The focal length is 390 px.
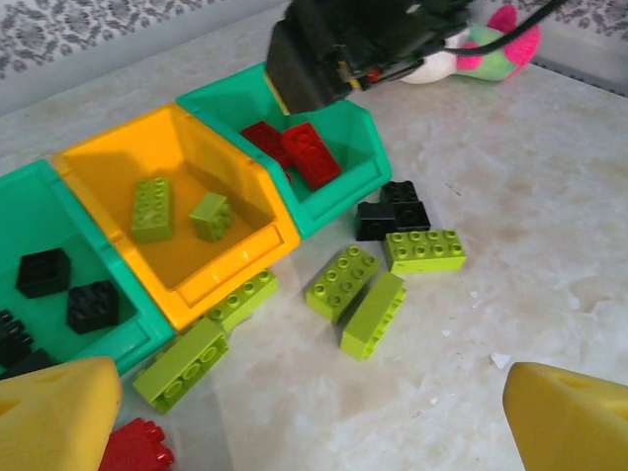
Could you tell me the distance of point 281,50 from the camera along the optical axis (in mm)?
252

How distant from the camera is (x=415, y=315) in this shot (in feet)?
1.041

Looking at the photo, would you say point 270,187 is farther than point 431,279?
No

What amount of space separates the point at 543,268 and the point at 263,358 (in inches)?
10.14

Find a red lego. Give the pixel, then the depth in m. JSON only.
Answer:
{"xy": [136, 448], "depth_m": 0.223}

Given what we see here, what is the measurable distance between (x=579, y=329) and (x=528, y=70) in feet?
1.382

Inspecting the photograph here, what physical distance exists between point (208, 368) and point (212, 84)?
0.268 meters

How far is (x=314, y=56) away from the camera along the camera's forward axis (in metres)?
0.244

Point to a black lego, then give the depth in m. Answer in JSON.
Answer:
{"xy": [389, 213], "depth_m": 0.344}

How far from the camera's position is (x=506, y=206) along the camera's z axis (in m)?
0.396

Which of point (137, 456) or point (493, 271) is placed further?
point (493, 271)

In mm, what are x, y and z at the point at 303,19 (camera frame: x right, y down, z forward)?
(-6, -128, 231)

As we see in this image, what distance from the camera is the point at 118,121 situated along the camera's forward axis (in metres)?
0.477

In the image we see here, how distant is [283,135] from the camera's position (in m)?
0.397

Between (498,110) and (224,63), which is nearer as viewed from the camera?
(498,110)

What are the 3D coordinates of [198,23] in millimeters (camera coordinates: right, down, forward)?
(-187, -342, 622)

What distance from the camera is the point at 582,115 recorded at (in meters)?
0.501

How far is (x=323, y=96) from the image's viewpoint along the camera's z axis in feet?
0.825

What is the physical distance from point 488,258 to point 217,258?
239mm
